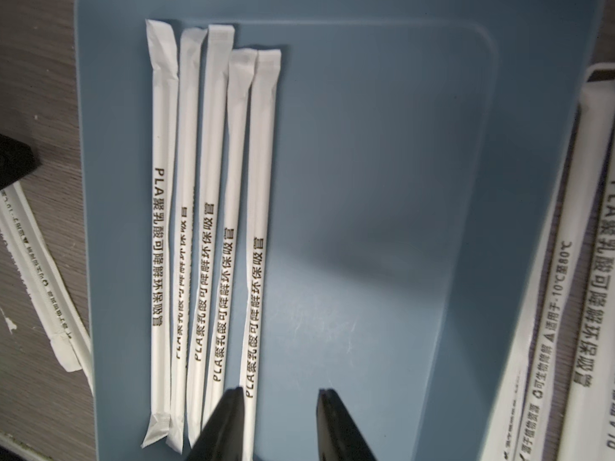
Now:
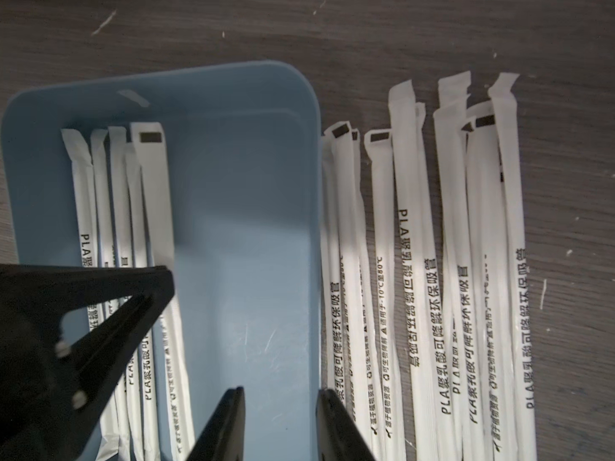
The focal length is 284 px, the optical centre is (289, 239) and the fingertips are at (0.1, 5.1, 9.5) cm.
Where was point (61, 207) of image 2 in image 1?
[137, 128]
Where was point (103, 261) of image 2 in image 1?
[180, 205]
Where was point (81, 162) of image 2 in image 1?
[164, 71]
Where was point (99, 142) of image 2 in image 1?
[194, 46]
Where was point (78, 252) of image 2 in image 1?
[149, 191]
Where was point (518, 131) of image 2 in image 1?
out of view
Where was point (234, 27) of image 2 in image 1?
out of view
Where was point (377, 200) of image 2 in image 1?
[580, 164]
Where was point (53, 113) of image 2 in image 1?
out of view
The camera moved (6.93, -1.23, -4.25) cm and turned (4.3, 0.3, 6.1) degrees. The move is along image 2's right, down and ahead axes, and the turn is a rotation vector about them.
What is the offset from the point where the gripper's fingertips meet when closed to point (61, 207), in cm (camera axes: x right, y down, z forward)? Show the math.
Same point in image 1: (137, 128)
Lens distortion: small
Corrected for the turn = (137, 128) rotated by (-4.3, -0.3, -6.1) degrees = (129, 168)
Disparity in x = 129 − 61 = 68 px
Pixels from centre = 129 − 289 = -160 px
Depth = (focal length × move right − pixels from centre × move ahead) / disparity = (284 × 6.93 − (-160) × (-4.25)) / 68 = (1968.12 − 680) / 68 = 1288.12 / 68 = 18.9 cm
Right of the camera = (x − centre x) × depth / focal length = (61 − 289) × 18.9 / 284 = -15.2 cm
Down from the camera = (y − centre y) × depth / focal length = (207 − 239) × 18.9 / 284 = -2.1 cm
Offset = (right, down, depth) − fingertips = (-15.2, -2.1, 18.9) − (0.1, 5.1, 9.5) = (-15.3, -7.2, 9.4) cm
Would closing now pinch that exact spot? no
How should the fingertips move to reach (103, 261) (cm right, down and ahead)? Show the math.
Same point in image 1: (180, 205)
Lens distortion: small
Corrected for the turn = (180, 205) rotated by (-4.3, -0.3, -6.1) degrees = (177, 238)
Disparity in x = 177 − 103 = 74 px
Pixels from centre = 177 − 289 = -112 px
Depth = (focal length × move right − pixels from centre × move ahead) / disparity = (284 × 6.93 − (-112) × (-4.25)) / 74 = (1968.12 − 476) / 74 = 1492.12 / 74 = 20.2 cm
Right of the camera ≈ -13.2 cm
Down from the camera ≈ 1.4 cm
Offset = (right, down, depth) − fingertips = (-13.2, 1.4, 20.2) − (0.1, 5.1, 9.5) = (-13.3, -3.7, 10.7) cm
Would closing now pinch that exact spot? no
